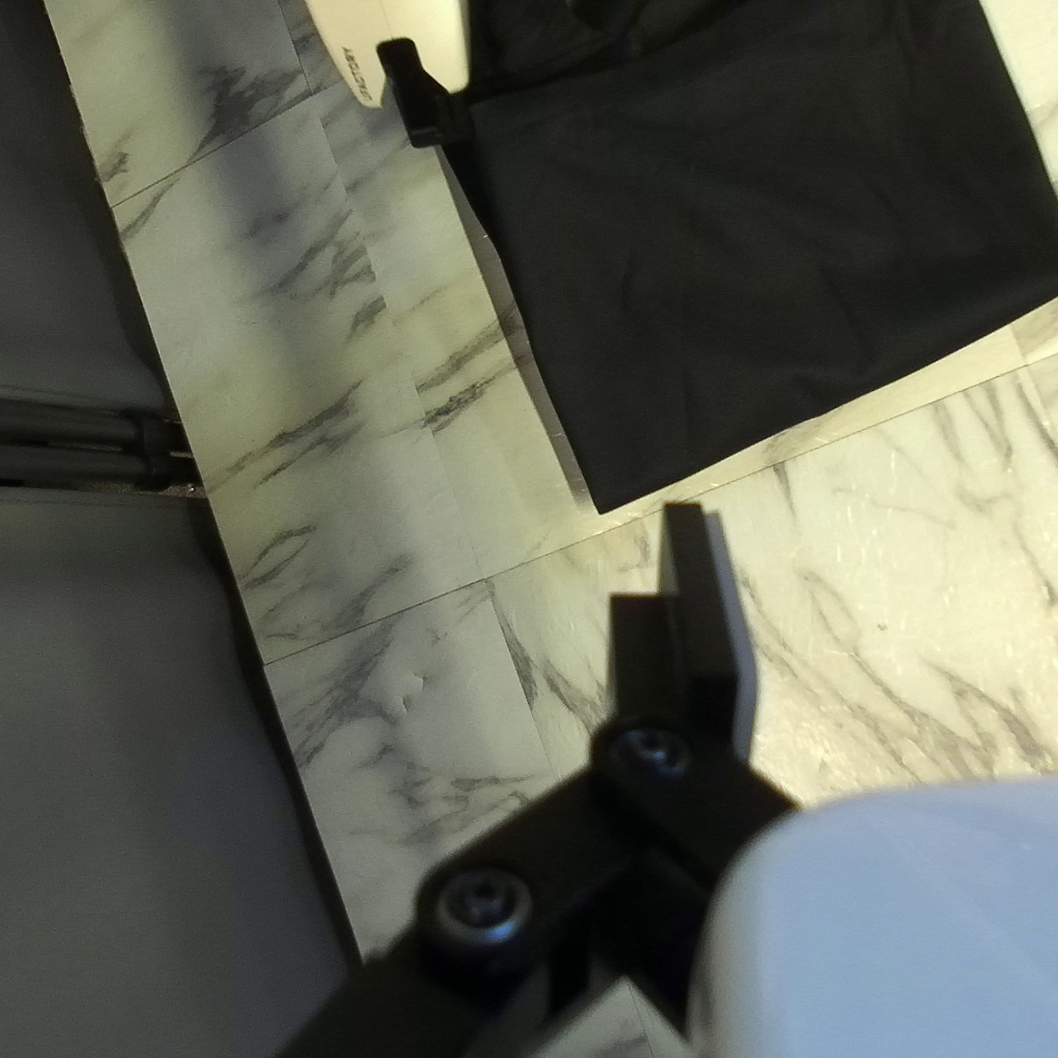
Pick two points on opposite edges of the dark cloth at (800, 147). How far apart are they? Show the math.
Actual size ≈ 26.7 cm
Opposite edges: (507, 270), (1002, 64)
Size in pixels = sqrt((1002 - 507)^2 + (270 - 64)^2) = 536 px
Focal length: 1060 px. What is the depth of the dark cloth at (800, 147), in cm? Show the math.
Distance = focal length * actual size / size in pixels = 1060 * 26.7 / 536 = 52.8 cm
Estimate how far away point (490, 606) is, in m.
0.607
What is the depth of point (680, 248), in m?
0.561
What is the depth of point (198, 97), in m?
0.656
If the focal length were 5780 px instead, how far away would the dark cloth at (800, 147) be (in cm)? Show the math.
Distance = focal length * actual size / size in pixels = 5780 * 26.7 / 536 = 287.9 cm
